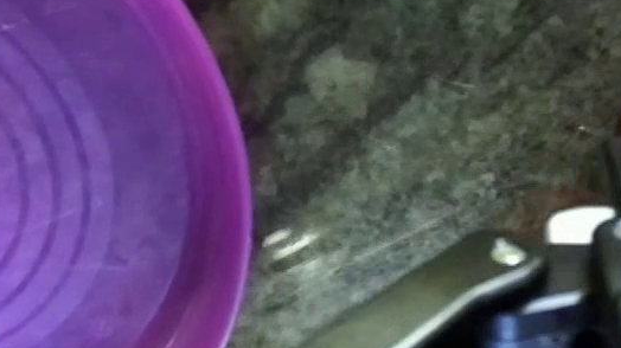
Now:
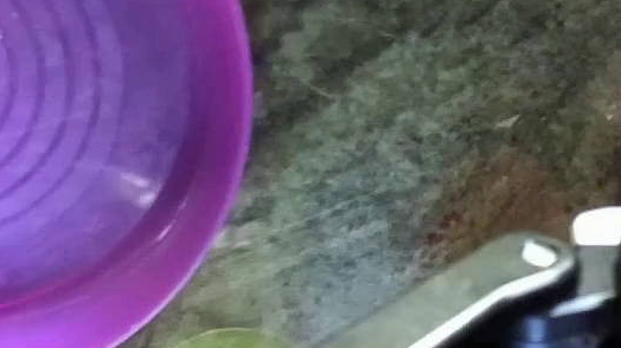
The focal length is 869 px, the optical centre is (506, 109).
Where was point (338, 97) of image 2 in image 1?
[356, 163]
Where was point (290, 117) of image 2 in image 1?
[305, 191]
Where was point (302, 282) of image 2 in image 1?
out of view
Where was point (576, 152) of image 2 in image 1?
out of view
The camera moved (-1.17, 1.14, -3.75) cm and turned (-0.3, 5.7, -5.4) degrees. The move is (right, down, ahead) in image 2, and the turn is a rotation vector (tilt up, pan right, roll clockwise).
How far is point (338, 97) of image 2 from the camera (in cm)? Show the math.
Same point in image 1: (356, 163)
Lens distortion: small
Without the rotation = (356, 163) rotated by (0.3, -5.7, 5.4) degrees = (261, 141)
Parallax in x = 261 - 338 = -77 px
Pixels from centre = 261 - 506 = -245 px
Depth = (focal length * move right - pixels from centre * move ahead) / parallax = (869 * (-1.17) - (-245) * (-3.75)) / (-77) = (-1016.73 - 918.75) / (-77) = -1935.48 / (-77) = 25.1 cm
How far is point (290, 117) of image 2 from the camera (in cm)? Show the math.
Same point in image 1: (305, 191)
Lens distortion: small
Without the rotation = (305, 191) rotated by (0.3, -5.7, 5.4) degrees = (205, 165)
Parallax in x = 205 - 290 = -85 px
Pixels from centre = 205 - 506 = -301 px
Depth = (focal length * move right - pixels from centre * move ahead) / parallax = (869 * (-1.17) - (-301) * (-3.75)) / (-85) = (-1016.73 - 1128.75) / (-85) = -2145.48 / (-85) = 25.2 cm
